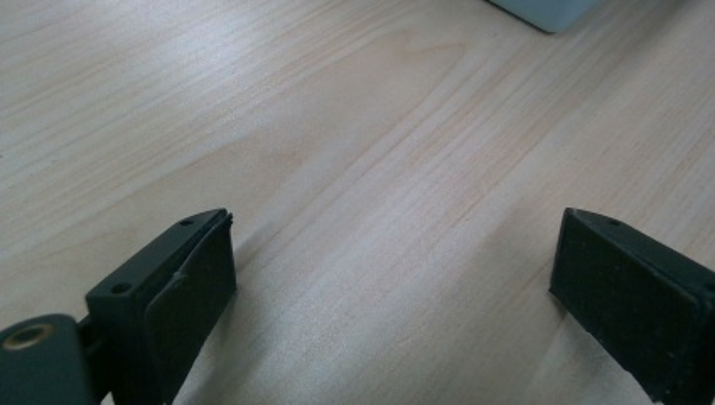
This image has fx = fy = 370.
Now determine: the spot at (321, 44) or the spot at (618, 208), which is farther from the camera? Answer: the spot at (321, 44)
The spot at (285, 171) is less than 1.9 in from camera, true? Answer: no
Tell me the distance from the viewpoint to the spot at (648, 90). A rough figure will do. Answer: 5 in
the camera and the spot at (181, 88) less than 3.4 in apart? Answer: no
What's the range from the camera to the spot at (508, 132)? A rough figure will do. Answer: 5 in
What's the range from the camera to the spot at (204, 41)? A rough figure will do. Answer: 6 in
